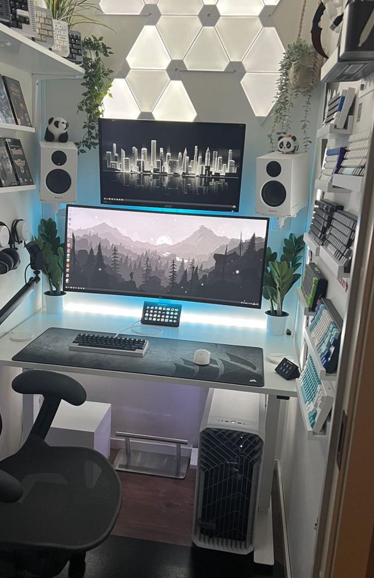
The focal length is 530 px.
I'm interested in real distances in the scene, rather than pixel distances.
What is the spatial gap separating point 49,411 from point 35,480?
253 mm

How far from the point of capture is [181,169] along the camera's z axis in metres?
2.49

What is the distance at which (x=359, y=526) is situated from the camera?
97 centimetres

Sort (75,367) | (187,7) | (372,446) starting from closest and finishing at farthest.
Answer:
1. (372,446)
2. (75,367)
3. (187,7)

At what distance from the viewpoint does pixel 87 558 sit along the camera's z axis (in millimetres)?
2013

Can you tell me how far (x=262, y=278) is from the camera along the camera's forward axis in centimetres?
248

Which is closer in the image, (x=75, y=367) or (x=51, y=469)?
(x=51, y=469)

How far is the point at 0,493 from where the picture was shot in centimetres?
126

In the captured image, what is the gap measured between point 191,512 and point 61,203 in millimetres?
1553

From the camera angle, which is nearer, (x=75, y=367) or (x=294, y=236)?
(x=75, y=367)

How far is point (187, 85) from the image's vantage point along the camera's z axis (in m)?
2.51

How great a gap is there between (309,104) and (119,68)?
0.92 m

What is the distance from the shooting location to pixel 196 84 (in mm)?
2501

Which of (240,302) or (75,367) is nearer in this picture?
(75,367)

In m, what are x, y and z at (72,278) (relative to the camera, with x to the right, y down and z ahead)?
(-0.57, -0.05, 2.61)

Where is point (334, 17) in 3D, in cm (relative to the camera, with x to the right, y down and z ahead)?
(43, -79, 155)

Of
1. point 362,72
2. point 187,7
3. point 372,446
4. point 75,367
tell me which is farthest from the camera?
point 187,7

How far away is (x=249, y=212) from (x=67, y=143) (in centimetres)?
93

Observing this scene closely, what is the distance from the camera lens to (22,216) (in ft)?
8.21

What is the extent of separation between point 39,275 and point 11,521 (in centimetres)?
153

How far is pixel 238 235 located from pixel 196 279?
29cm

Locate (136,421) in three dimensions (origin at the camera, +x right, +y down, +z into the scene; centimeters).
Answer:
(-27, 72, 281)

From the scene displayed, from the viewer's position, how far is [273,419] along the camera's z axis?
213 centimetres
